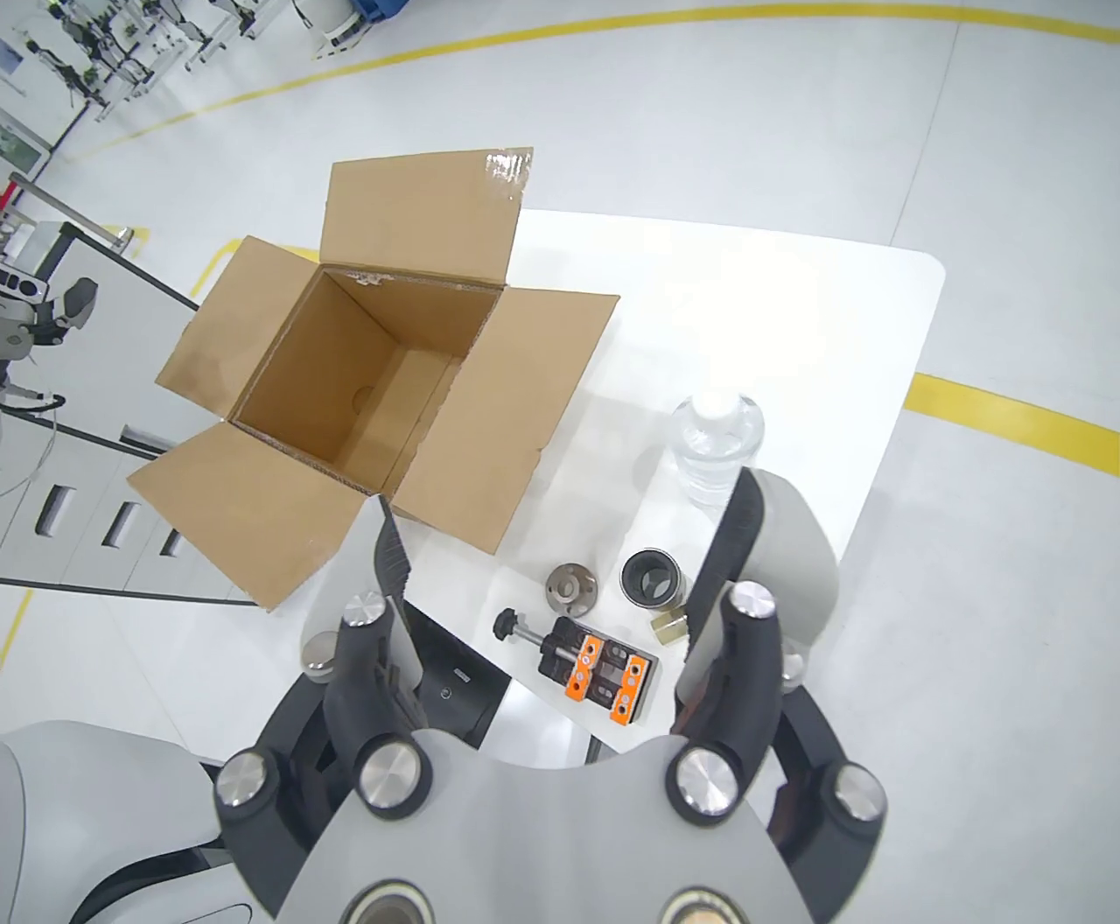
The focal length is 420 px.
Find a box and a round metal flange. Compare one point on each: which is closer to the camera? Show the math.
Box: at (542, 384), depth: about 33.6 cm
Round metal flange: at (570, 588), depth: about 43.5 cm
Compare the depths: 33.6 < 43.5
Closer to the camera: box
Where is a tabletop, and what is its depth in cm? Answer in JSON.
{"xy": [787, 306], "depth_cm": 45.4}
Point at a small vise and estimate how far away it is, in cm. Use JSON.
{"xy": [595, 668], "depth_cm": 39.0}
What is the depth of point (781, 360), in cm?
44.0
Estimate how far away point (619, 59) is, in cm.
173.0
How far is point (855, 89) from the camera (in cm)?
128.8
